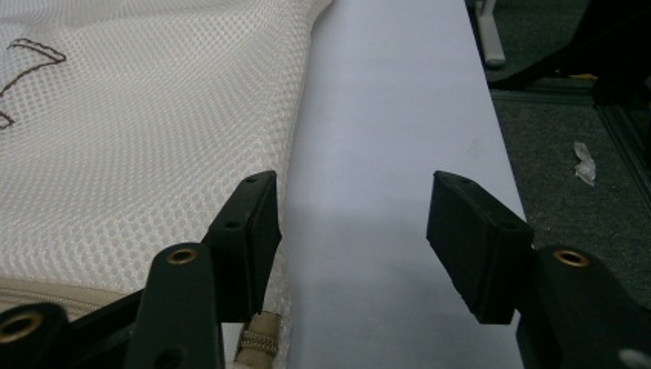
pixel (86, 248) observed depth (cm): 12.8
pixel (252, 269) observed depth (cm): 7.0
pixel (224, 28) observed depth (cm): 21.8
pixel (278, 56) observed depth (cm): 18.4
